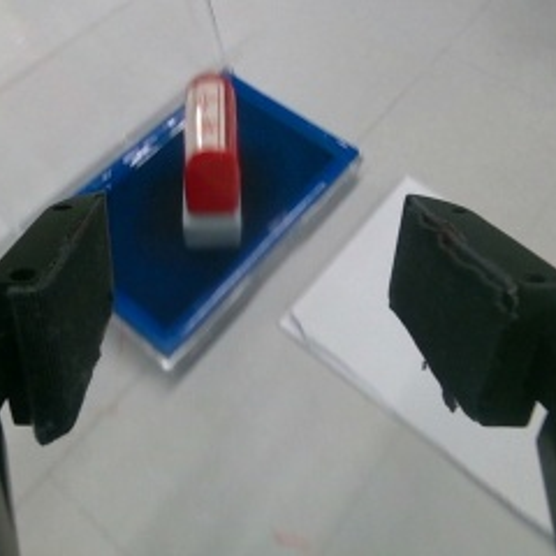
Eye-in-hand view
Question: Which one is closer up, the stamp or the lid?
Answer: the stamp

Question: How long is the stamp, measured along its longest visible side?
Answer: 2.7 in

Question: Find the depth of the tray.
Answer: 9.1 in

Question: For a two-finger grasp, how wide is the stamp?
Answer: 0.8 in

